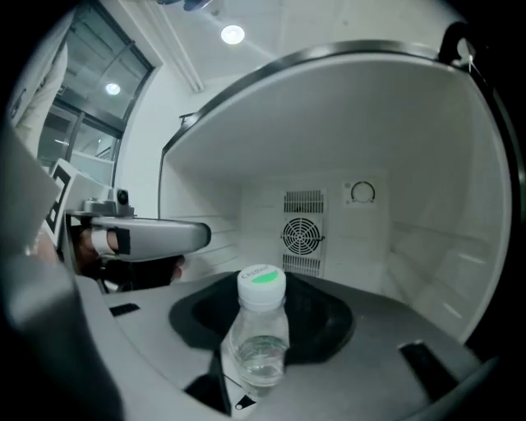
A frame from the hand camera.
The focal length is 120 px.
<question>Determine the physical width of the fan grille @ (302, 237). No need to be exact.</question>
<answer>3 inches or so.</answer>
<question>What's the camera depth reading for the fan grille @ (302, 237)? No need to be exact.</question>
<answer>10 inches or so.</answer>
